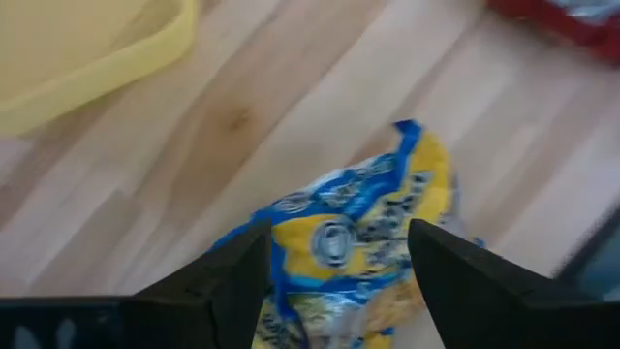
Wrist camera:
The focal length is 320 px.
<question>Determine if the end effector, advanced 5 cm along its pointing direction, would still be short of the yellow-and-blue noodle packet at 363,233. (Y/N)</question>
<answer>N.</answer>
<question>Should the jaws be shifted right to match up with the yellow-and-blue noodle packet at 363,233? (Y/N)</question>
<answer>Y.</answer>
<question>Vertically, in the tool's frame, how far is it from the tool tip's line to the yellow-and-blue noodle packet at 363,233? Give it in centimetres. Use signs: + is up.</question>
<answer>-1.2</answer>
